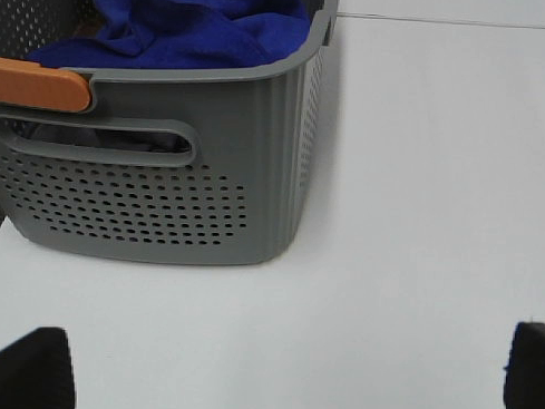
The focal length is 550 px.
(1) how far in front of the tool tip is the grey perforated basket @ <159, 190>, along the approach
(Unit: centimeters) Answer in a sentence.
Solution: In the pointing direction, the distance still to close between the jaws and the grey perforated basket @ <159, 190> is 24.2 cm.
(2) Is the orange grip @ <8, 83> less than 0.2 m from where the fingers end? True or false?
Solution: False.
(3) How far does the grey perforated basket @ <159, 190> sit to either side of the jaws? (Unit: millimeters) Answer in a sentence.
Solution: In the left-right direction, the grey perforated basket @ <159, 190> is displaced from the claw by 81 mm to the left.
